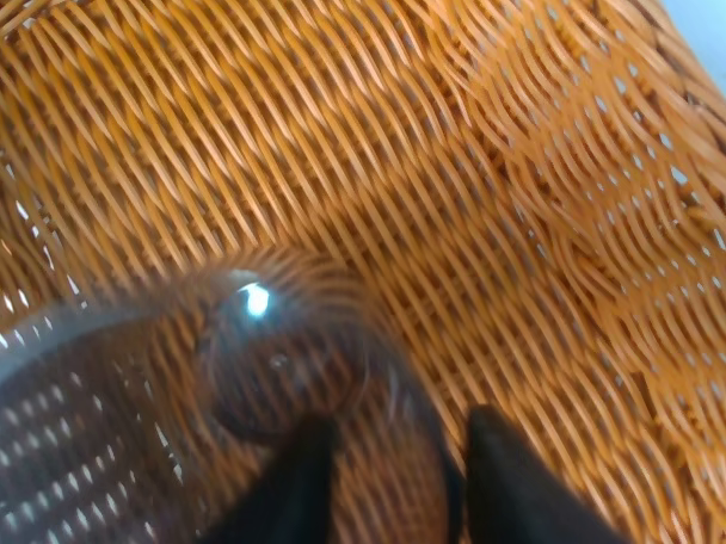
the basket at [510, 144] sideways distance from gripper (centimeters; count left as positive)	-3.6
